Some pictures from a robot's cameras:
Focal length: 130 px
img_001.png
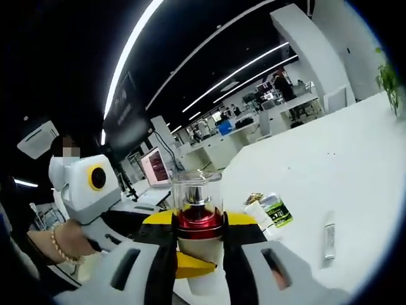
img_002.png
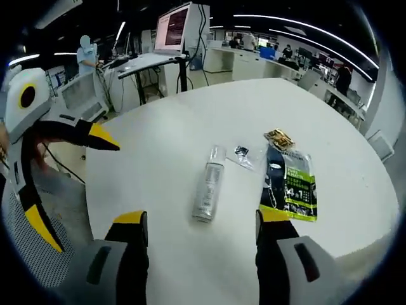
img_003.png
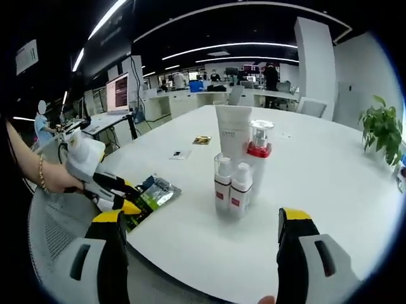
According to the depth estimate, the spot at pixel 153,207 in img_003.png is 0.27 m from the camera.
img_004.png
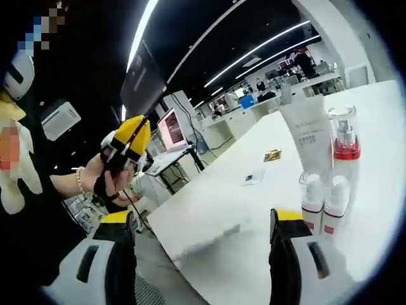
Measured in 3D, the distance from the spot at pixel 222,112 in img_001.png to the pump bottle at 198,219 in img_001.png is 5.58 m.
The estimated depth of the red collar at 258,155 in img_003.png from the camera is 0.19 m.
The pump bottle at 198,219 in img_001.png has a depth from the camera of 0.09 m.
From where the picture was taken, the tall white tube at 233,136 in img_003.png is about 0.22 m away.
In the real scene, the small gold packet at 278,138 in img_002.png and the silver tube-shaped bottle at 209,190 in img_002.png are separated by 0.22 m, point to point.
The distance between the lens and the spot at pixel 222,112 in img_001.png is 5.33 m.
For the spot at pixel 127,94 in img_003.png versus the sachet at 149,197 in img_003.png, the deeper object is the spot at pixel 127,94 in img_003.png.
